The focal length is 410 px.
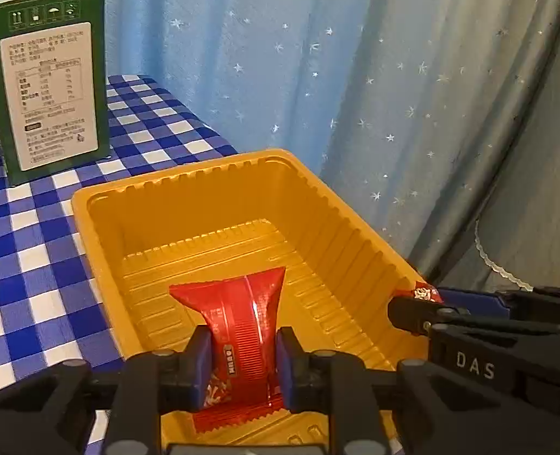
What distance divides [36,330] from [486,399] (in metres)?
0.299

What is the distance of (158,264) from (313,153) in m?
0.746

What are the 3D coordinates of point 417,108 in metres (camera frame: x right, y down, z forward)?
(0.339, -0.289, 0.923)

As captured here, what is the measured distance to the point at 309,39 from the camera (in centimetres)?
78.4

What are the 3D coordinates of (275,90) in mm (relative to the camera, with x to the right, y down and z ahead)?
(-7, -287, 819)

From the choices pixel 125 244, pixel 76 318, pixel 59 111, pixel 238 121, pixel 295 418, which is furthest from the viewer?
pixel 238 121

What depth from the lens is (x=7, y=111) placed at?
32.2 centimetres

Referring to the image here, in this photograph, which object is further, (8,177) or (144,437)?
(8,177)

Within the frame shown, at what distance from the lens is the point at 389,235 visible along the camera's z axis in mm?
1184

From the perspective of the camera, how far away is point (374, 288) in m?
0.316

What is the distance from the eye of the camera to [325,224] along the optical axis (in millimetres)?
353

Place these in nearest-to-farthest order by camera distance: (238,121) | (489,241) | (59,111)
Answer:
(59,111), (238,121), (489,241)

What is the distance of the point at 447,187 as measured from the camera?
3.891ft

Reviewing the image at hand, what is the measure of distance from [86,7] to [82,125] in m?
0.130

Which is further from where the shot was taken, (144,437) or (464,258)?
(464,258)

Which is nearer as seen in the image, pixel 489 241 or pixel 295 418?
pixel 295 418

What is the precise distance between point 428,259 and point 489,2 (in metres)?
0.856

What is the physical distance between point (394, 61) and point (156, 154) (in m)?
0.624

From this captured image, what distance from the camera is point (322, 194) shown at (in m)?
0.354

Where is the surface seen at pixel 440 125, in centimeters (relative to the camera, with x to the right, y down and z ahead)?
(41.3, -26.1, 96.4)

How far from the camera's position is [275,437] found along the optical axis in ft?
0.806

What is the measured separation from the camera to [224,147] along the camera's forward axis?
1.627ft

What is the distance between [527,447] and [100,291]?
236 mm
